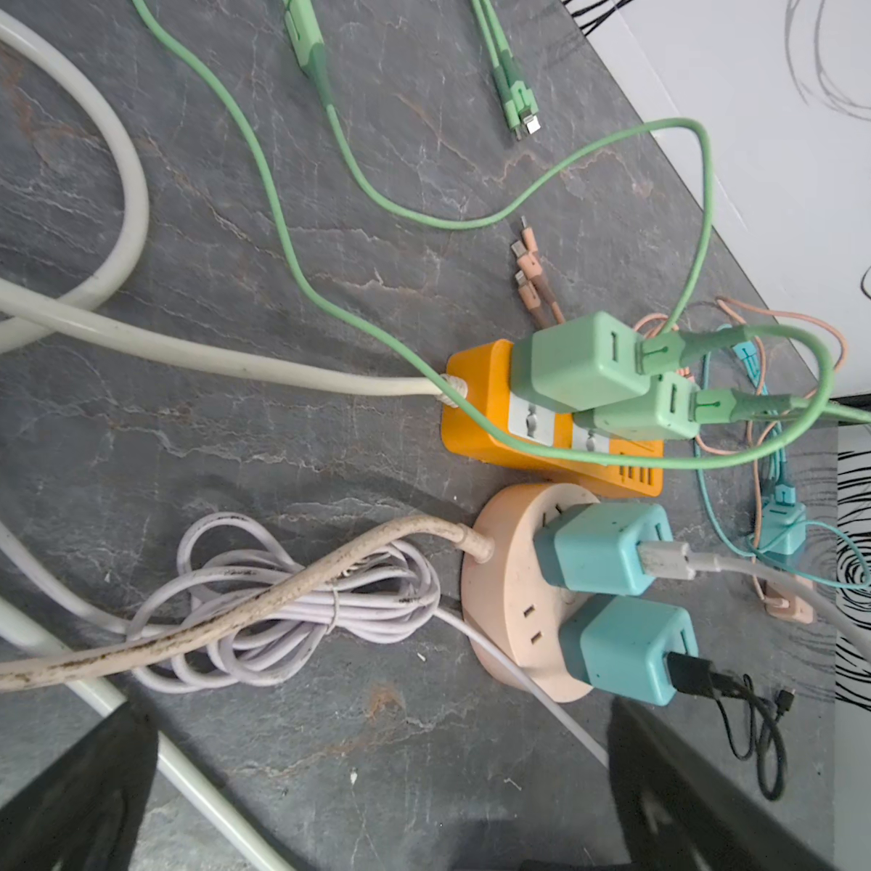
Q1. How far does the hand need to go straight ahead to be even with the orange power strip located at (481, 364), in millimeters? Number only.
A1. 156

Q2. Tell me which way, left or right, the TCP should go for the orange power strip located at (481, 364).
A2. right

